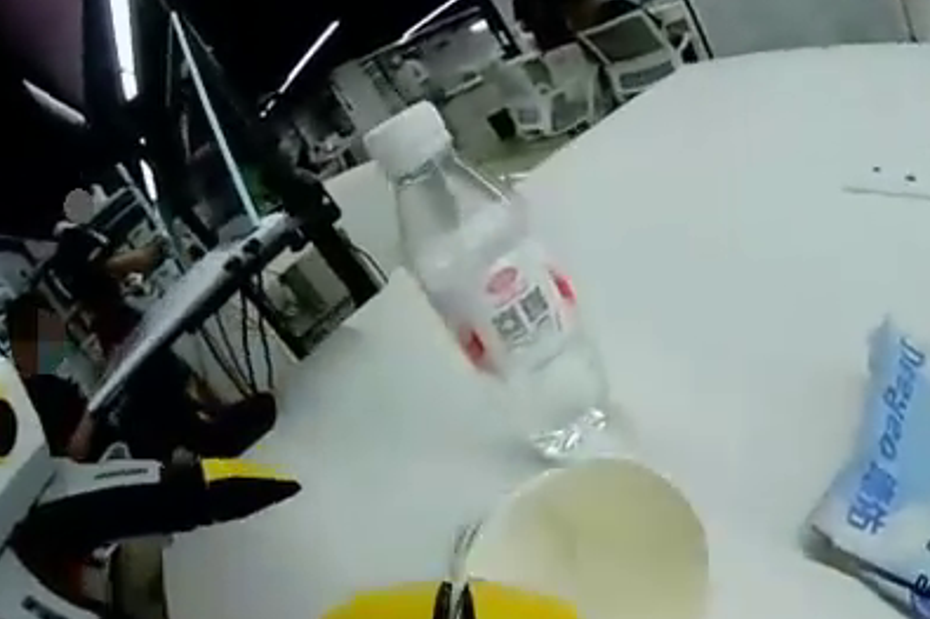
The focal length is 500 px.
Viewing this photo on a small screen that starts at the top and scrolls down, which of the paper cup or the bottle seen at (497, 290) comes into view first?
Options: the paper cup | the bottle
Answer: the bottle
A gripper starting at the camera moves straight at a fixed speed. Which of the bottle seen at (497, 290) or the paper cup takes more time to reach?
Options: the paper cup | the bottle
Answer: the bottle
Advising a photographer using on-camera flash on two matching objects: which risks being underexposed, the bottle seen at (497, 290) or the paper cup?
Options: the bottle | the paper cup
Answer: the bottle
